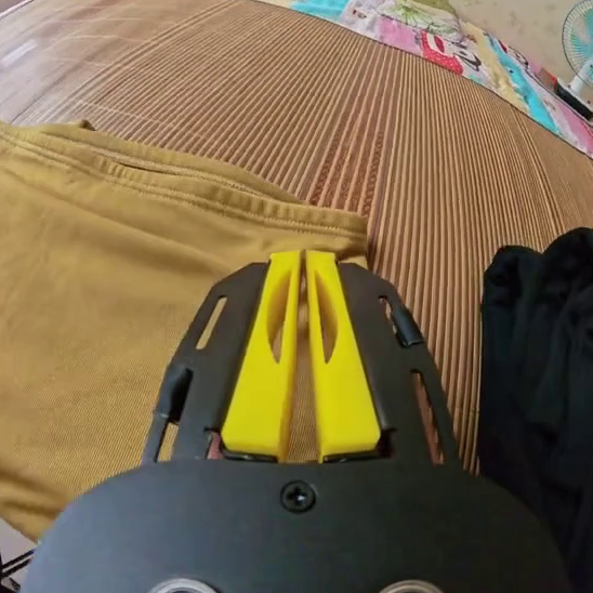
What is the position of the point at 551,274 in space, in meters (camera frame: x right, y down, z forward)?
(0.199, -0.012, 0.189)

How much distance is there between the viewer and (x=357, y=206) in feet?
1.013

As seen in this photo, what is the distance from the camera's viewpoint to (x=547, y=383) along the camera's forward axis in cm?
16.8

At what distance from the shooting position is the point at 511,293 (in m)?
0.252

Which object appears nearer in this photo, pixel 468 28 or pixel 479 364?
pixel 479 364

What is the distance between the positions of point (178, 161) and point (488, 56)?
3.963 ft

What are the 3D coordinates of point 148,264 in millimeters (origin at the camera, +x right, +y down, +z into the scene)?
(-114, -23, 219)

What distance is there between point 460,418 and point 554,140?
82.6 cm

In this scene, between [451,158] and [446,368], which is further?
[451,158]

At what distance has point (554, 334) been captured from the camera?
0.177 m

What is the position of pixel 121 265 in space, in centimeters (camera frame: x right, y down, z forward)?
(-13.6, -2.2, 21.4)

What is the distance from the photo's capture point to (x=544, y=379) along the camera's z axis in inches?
6.76

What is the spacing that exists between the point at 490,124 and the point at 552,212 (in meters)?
0.226

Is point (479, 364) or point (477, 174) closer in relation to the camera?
point (479, 364)

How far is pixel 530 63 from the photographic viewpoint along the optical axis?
90.9 centimetres

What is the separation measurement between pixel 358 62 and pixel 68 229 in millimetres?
571

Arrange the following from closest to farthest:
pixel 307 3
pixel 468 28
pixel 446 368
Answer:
pixel 446 368 < pixel 307 3 < pixel 468 28

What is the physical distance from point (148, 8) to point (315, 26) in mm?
408

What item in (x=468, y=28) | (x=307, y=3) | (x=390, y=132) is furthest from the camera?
(x=468, y=28)

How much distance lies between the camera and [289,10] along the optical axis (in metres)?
0.545

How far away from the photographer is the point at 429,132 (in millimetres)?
411

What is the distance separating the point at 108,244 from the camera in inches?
8.38

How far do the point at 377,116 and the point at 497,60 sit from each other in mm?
956
